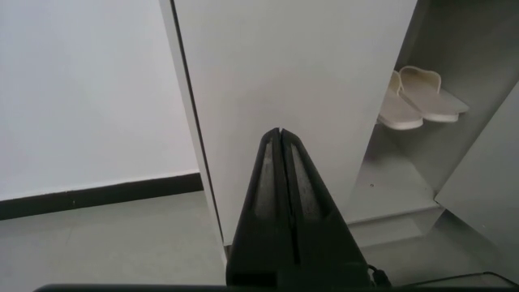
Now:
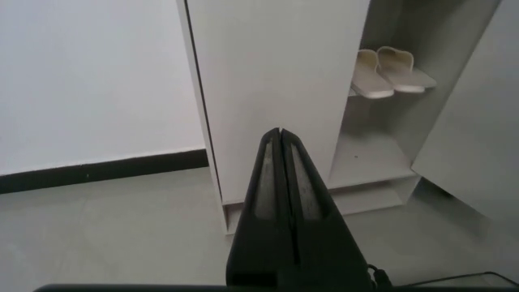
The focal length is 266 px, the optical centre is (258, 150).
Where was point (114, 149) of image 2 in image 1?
[103, 174]
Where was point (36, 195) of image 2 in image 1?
[17, 224]
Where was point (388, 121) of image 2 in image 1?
[406, 143]
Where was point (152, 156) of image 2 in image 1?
[145, 181]
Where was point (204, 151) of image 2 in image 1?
[202, 174]
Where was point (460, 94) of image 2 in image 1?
[502, 124]
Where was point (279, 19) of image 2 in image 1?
[293, 46]
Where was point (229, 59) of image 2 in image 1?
[229, 96]
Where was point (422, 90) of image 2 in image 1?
[455, 119]
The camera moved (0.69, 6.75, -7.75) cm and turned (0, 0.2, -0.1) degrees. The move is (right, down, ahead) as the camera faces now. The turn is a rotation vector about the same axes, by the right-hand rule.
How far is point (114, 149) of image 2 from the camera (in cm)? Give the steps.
In image 1: (103, 174)
Lens distortion: small
Without the rotation = (103, 174) rotated by (0, -0.2, 0.1) degrees = (102, 174)
Disparity in y = 174 − 149 = 25 px
Pixels from centre = 174 − 150 = 24 px
Depth = (focal length × move down − pixels from centre × move ahead) / disparity = (266 × 6.75 − 24 × (-7.75)) / 25 = (1795.5 − (-186)) / 25 = 1981.5 / 25 = 79.3 cm
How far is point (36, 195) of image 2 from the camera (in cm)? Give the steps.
In image 1: (17, 224)
Lens distortion: small
Without the rotation = (17, 224) rotated by (0, -0.2, 0.1) degrees = (15, 224)
Disparity in y = 224 − 195 = 29 px
Pixels from centre = 224 − 150 = 74 px
Depth = (focal length × move down − pixels from centre × move ahead) / disparity = (266 × 6.75 − 74 × (-7.75)) / 29 = (1795.5 − (-573.5)) / 29 = 2369 / 29 = 81.7 cm
